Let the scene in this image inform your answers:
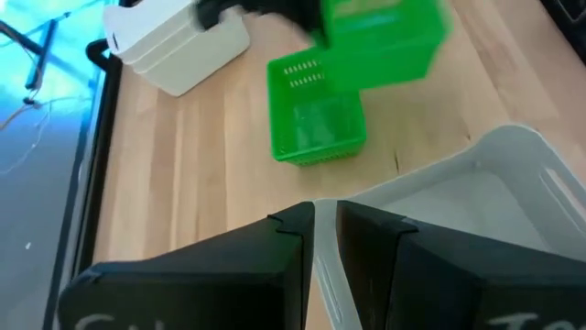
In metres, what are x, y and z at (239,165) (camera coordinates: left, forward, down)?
(0.079, 0.415, -0.003)

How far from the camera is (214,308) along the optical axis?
3.6 centimetres

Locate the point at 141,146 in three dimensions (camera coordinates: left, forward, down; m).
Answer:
(0.257, 0.492, -0.035)

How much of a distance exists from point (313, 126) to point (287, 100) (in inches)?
2.02

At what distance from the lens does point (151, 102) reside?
1.718 ft

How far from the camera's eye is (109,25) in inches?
18.51

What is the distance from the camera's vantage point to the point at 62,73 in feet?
7.244

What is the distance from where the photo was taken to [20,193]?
180.0 centimetres

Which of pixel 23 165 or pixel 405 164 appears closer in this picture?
pixel 405 164

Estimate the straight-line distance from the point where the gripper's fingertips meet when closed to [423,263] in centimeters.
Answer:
5.7

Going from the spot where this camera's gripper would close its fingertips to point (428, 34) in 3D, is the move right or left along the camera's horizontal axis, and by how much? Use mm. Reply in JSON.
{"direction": "right", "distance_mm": 102}

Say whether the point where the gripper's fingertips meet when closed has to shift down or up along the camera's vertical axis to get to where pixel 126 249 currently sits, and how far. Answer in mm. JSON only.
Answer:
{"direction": "down", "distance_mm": 100}

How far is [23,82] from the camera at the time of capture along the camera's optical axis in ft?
7.677

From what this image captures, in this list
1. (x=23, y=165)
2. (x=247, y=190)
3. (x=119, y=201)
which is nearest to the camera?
(x=247, y=190)

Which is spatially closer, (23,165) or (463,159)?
(463,159)

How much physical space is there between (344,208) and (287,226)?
2.8 centimetres

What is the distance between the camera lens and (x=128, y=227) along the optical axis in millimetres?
439

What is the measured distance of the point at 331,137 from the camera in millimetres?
385

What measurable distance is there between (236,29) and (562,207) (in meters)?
0.453

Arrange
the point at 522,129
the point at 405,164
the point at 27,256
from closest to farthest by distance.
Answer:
the point at 522,129 < the point at 405,164 < the point at 27,256

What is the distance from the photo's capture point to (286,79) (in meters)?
0.388

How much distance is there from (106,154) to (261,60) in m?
0.311

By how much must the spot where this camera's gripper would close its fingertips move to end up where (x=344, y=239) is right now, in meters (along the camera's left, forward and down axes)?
(-0.005, -0.017, 0.003)

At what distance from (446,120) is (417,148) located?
48 millimetres

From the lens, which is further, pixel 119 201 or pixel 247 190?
pixel 119 201

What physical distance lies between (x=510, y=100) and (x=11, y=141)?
2.801 m

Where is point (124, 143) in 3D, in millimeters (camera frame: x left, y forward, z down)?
(294, 507, -41)
